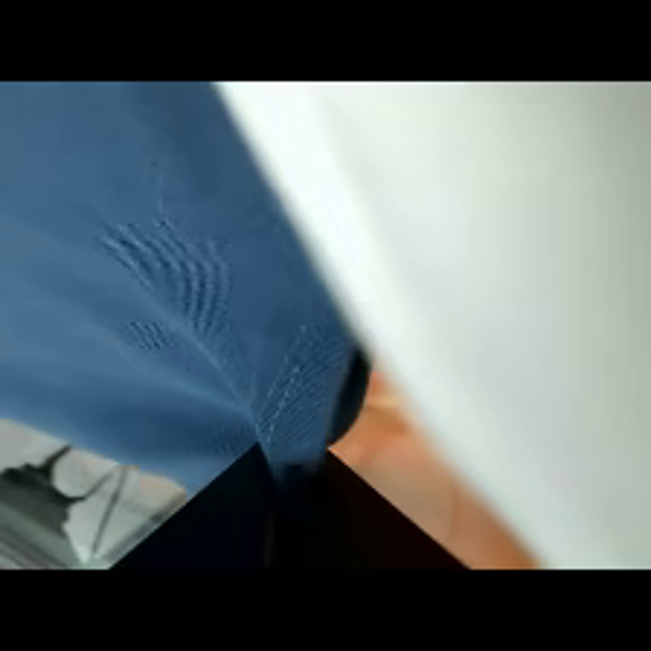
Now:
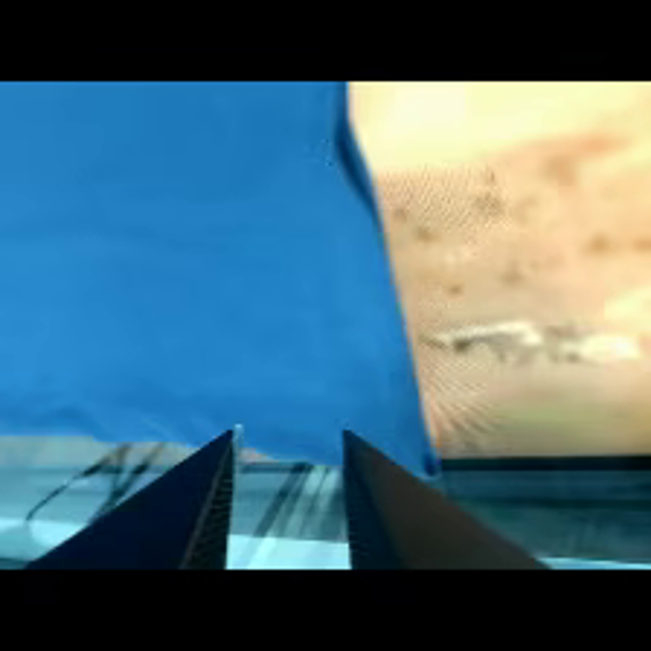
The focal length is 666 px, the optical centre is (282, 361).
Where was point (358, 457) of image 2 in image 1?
on the gripper
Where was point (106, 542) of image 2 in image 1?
on the gripper
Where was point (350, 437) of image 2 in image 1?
on the gripper
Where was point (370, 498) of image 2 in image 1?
on the gripper
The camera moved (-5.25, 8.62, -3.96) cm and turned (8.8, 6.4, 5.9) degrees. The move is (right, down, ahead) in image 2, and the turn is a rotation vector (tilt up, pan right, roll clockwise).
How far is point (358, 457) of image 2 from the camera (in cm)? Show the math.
Match in image 1: it moves with the camera, so can't triangulate
Depth: about 17.5 cm
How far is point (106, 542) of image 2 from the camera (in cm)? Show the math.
Match in image 1: it moves with the camera, so can't triangulate
Depth: about 12.8 cm
